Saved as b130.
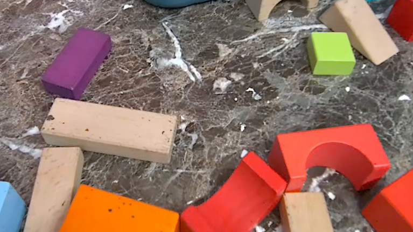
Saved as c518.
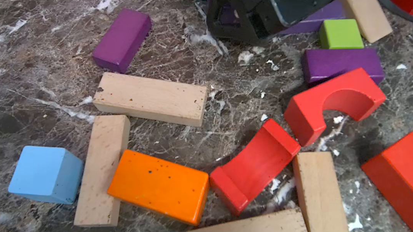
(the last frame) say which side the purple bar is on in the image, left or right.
left
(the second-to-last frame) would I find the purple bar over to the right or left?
left
